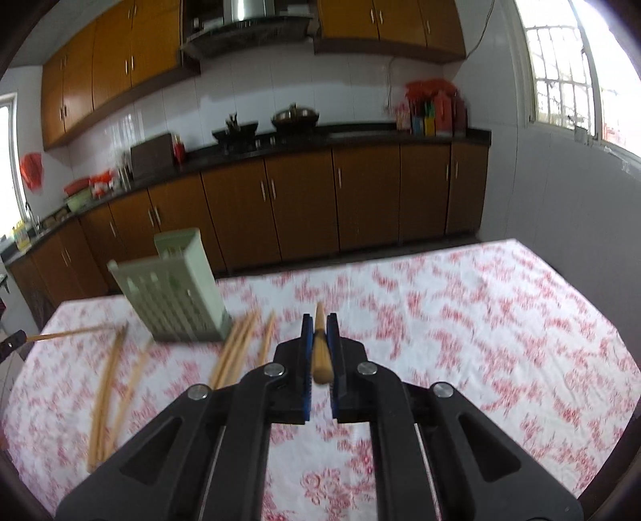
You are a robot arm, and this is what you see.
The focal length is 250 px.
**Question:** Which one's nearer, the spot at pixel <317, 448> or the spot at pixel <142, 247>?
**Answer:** spot at pixel <317, 448>

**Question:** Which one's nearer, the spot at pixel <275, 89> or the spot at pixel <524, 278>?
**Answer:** spot at pixel <524, 278>

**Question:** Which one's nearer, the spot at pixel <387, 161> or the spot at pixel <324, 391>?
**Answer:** spot at pixel <324, 391>

